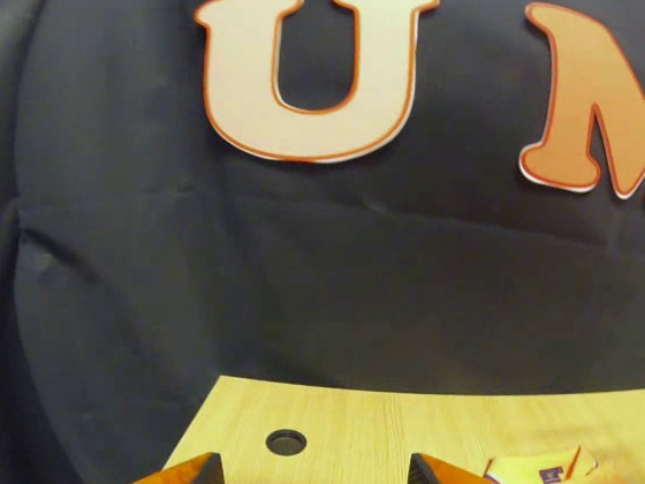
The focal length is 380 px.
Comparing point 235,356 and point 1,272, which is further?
point 235,356

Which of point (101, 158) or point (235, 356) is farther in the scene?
point (235, 356)

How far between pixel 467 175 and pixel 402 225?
11.3 cm

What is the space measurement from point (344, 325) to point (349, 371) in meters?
0.100

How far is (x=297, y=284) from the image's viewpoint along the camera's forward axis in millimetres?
526

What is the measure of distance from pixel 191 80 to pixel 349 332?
49.6cm

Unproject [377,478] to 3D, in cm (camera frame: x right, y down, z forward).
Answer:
(7.2, 33.4, 37.1)

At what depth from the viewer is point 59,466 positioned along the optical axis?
0.433m

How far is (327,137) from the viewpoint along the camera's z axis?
461mm

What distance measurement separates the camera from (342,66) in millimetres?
430

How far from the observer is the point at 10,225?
1.344 feet

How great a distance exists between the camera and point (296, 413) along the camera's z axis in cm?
51.4

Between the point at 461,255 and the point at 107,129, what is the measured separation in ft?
1.771

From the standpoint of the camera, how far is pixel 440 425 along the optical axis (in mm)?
480

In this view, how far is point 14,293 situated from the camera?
0.421 m

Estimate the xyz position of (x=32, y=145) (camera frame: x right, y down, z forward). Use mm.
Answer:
(-422, -189, 407)

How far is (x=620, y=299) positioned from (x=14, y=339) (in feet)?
3.073

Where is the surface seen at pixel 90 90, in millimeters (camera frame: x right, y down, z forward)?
(-338, -277, 430)

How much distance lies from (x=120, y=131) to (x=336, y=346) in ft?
1.637

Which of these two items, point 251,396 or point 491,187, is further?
point 251,396

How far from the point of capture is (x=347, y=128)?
453 millimetres
